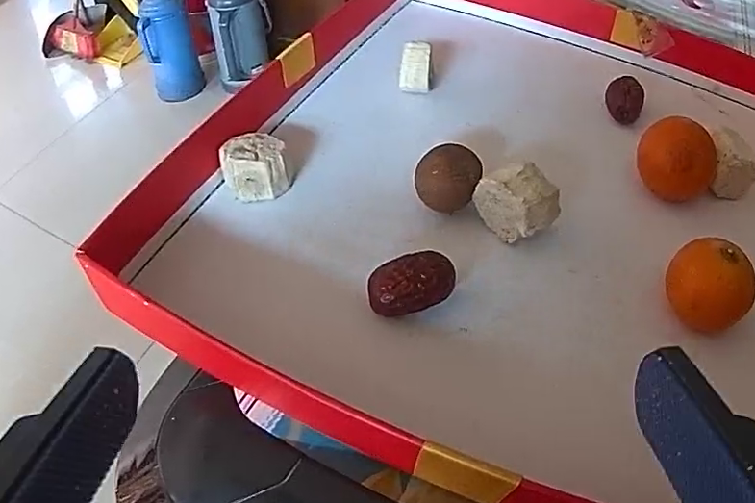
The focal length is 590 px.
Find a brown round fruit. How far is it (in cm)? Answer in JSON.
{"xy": [446, 174], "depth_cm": 20.7}
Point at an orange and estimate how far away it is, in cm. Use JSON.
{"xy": [708, 283], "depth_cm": 16.6}
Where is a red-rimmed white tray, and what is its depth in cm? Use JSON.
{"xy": [499, 395], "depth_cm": 16.5}
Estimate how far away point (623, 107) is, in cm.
25.7
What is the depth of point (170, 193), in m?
0.206
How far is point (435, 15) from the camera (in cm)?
33.0
